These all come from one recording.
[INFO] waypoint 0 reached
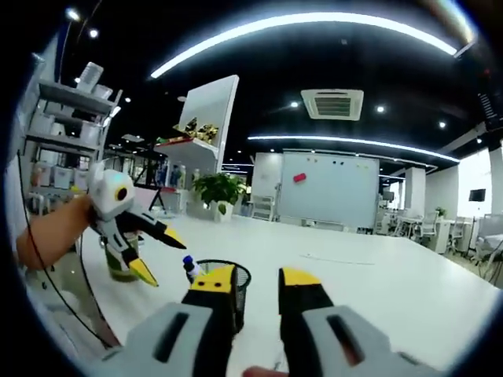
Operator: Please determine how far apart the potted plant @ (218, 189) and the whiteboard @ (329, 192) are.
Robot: around 0.9m
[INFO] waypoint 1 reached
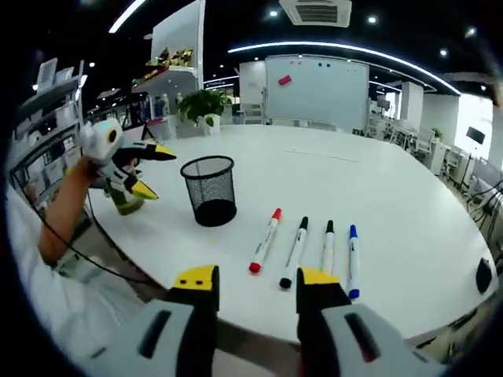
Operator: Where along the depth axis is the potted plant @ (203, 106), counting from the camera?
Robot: around 0.9m
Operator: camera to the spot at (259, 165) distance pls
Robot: around 0.5m
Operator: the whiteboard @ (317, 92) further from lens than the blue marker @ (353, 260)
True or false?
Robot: true
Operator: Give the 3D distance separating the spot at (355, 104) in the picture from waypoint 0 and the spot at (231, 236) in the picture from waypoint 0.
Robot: around 2.6m
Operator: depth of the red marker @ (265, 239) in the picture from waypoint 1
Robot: around 0.2m
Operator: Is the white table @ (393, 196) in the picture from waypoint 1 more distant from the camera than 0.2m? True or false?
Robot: true
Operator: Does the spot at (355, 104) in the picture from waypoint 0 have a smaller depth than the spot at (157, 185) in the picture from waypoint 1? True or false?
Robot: false
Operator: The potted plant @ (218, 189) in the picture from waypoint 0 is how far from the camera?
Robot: around 1.0m
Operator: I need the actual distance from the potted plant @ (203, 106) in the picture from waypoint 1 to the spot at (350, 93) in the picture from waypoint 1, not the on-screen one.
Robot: around 1.1m
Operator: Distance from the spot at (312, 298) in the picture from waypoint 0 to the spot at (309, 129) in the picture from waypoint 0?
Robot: around 4.5m
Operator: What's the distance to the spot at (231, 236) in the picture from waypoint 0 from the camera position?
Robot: around 0.7m
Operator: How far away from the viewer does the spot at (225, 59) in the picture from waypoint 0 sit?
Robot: around 2.1m
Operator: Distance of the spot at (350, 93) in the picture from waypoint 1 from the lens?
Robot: around 1.0m
